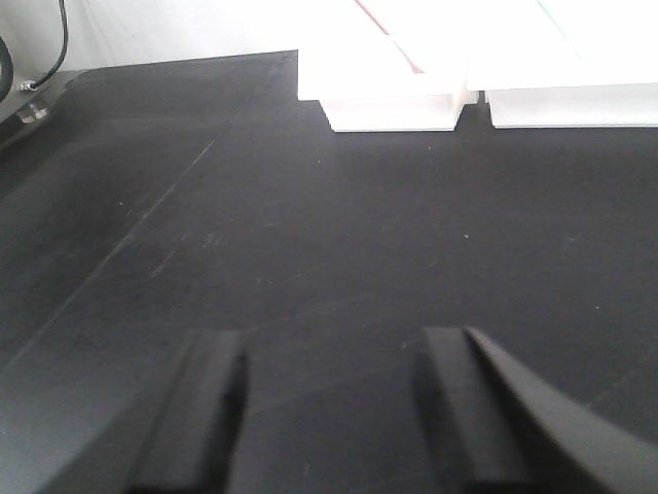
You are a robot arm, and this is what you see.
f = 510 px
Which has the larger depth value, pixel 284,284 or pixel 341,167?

pixel 341,167

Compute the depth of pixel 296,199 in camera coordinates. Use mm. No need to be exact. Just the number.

461

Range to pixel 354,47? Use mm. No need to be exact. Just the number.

490

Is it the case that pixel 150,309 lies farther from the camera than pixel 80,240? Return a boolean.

false

